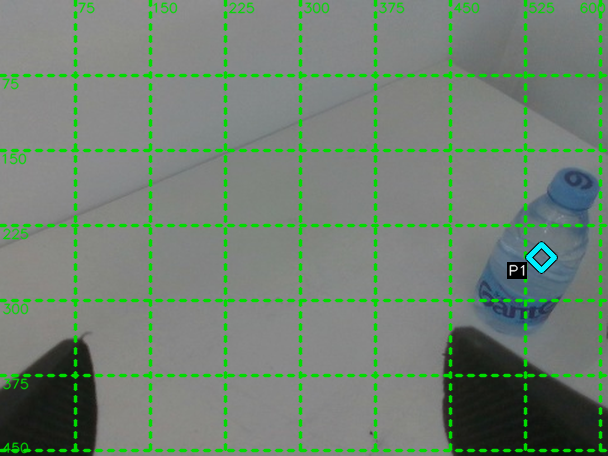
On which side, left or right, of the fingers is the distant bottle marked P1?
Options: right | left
right
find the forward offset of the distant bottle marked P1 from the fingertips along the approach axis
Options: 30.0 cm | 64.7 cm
30.0 cm
